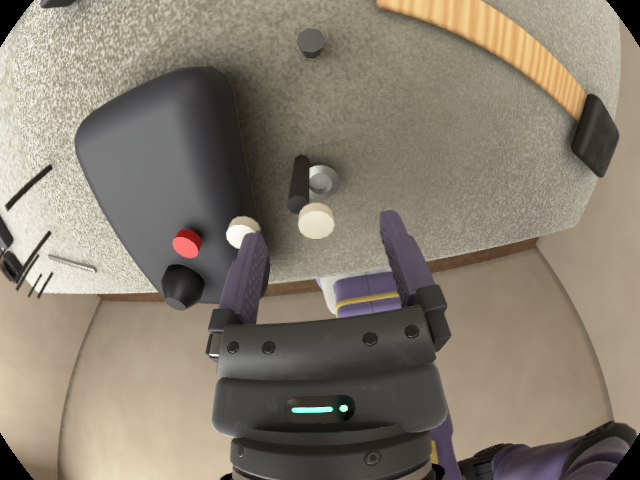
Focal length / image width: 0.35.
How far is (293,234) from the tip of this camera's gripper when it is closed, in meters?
0.11

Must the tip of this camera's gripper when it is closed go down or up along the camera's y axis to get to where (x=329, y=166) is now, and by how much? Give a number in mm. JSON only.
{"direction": "up", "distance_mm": 56}

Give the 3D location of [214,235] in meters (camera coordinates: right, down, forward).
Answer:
(-0.074, -0.003, 0.145)

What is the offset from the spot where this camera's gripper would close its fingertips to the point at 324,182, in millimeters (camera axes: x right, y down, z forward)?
(4, -46, 66)

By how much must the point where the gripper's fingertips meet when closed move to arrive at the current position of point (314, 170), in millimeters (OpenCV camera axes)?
(-5, -52, 49)

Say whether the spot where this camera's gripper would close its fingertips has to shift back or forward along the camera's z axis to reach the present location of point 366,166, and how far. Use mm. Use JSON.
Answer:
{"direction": "forward", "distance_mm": 57}

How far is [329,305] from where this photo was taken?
547 mm

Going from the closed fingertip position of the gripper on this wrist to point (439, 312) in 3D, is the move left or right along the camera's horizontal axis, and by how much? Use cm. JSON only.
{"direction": "right", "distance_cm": 4.4}

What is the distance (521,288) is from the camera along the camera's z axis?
117.5 centimetres

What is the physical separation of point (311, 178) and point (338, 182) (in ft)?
0.08

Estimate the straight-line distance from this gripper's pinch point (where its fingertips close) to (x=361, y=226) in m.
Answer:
0.11

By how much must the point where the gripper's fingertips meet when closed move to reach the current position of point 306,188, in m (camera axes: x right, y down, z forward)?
(-0.009, -0.028, 0.010)

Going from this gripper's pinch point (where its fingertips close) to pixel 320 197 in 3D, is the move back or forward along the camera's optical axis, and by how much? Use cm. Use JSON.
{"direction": "forward", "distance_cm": 6.7}

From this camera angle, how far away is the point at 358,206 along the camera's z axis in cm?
21.6

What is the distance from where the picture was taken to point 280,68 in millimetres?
129

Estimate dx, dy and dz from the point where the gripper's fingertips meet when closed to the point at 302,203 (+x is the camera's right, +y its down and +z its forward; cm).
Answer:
(-1.1, -1.7, 0.3)

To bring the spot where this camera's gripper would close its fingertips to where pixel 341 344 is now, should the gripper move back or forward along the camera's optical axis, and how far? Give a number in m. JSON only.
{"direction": "back", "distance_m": 0.069}

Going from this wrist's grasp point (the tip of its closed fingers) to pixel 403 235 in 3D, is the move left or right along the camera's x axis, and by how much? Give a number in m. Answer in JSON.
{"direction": "right", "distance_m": 0.040}

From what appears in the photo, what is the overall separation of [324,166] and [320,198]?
31mm

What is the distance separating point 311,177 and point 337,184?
2.4 cm
